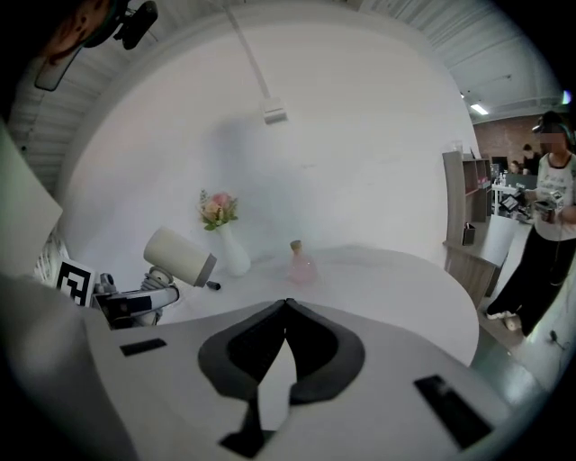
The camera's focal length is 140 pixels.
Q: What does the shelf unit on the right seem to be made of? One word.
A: Wood
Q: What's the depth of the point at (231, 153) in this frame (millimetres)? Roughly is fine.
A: 477 mm
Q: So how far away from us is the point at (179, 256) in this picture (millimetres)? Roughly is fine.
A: 182 mm
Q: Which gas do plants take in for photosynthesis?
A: Carbon dioxide
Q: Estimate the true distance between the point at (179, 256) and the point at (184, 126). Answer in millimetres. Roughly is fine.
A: 628 mm
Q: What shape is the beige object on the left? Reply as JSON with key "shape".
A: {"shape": "cylinder"}
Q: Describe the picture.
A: A fisheye view past a dark gripper shows a white table with a vase of flowers and a small pink bottle, a robot arm on the left, and a person standing near shelves on the right.
